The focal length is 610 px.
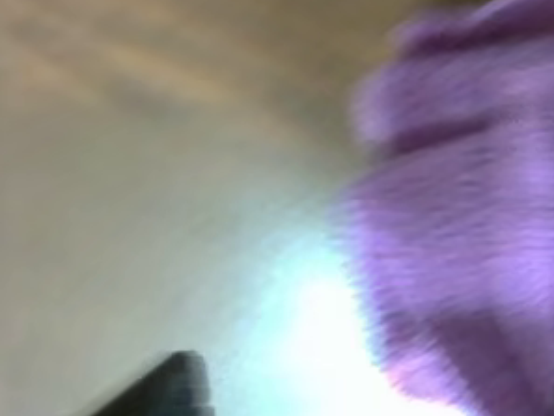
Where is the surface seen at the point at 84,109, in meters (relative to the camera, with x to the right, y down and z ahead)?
(-0.062, -0.033, 0.211)

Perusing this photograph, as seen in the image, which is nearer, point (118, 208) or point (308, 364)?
point (308, 364)

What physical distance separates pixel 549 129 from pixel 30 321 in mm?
196

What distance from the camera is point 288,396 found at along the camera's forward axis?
0.198 meters

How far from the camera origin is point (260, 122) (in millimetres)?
182

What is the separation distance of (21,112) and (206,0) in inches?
3.26

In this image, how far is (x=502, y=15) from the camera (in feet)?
0.431

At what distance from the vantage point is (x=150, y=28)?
0.193m

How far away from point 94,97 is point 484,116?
5.11 inches

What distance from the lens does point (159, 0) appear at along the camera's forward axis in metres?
0.190

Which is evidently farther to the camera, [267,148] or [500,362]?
[267,148]

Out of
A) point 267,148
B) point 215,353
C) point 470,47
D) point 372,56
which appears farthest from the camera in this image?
point 215,353

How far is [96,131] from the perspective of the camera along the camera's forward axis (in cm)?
21.1

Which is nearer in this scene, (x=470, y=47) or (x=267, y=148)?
(x=470, y=47)

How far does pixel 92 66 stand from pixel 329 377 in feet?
0.411

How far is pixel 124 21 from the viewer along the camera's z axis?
7.76 inches

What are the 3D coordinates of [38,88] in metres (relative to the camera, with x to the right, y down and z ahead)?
(-0.080, -0.041, 0.218)

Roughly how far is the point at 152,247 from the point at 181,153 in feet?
0.112

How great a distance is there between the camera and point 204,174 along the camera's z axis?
0.195m

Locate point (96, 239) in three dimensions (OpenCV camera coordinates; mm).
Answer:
(-60, 10, 220)

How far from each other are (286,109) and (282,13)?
0.089ft

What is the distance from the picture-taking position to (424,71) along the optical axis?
140 mm

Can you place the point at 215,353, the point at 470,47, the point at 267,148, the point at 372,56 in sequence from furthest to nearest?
the point at 215,353, the point at 267,148, the point at 372,56, the point at 470,47
